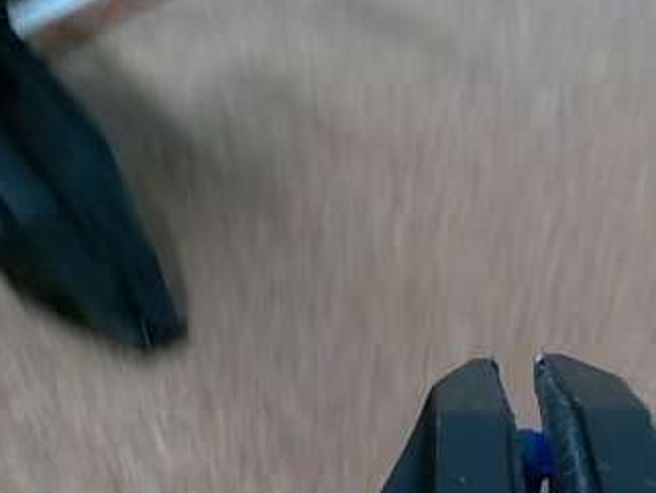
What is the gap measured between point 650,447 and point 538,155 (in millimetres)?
120

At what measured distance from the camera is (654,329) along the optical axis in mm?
141

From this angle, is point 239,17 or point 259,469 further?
point 239,17

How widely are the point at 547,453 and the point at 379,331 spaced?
71mm

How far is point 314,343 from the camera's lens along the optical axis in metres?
0.153

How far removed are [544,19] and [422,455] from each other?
0.590 ft

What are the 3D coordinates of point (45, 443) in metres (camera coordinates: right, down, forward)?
(-0.049, 0.035, 0.147)

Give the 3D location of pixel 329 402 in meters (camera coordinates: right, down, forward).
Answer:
(0.000, 0.028, 0.142)

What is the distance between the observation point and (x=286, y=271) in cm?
16.8

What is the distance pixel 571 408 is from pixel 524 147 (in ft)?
0.381

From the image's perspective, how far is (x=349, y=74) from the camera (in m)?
0.221

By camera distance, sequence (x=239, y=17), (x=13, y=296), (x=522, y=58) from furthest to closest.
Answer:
(x=239, y=17), (x=522, y=58), (x=13, y=296)

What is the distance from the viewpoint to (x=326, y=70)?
0.735 feet

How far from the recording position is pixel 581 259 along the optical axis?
15.7cm

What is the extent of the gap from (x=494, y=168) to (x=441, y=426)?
11.5 centimetres

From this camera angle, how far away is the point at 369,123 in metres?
0.203

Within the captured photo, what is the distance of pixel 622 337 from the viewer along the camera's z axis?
141mm

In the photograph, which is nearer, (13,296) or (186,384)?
(186,384)

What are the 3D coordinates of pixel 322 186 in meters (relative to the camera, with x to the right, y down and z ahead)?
(-0.001, -0.013, 0.187)

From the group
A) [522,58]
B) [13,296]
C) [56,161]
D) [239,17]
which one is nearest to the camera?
[56,161]

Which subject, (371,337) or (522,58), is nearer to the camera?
(371,337)

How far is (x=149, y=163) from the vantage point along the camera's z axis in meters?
0.205

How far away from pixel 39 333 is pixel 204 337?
3.4 centimetres
